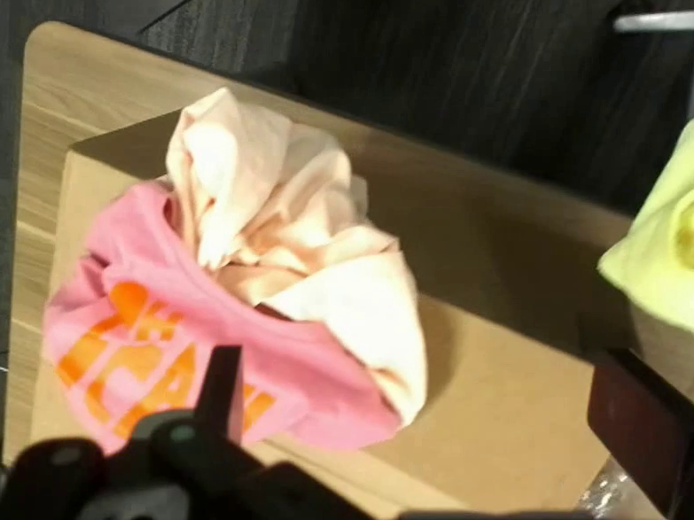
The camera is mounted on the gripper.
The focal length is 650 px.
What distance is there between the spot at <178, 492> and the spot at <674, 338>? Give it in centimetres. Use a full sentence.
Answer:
A straight line from the spot at <178, 492> to the spot at <674, 338> would be 51.5 cm long.
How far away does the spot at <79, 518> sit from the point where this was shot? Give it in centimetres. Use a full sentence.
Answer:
In this image, the depth of the spot at <79, 518> is roughly 9.2 cm.
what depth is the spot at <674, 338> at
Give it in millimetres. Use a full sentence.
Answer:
Seen from the camera, the spot at <674, 338> lies at a depth of 533 mm.
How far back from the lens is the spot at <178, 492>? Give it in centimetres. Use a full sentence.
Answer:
Relative to the camera, the spot at <178, 492> sits at a depth of 10.5 cm.
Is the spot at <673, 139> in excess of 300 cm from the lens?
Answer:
no
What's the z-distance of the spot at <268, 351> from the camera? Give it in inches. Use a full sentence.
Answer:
In camera coordinates, the spot at <268, 351> has a depth of 17.0 in.
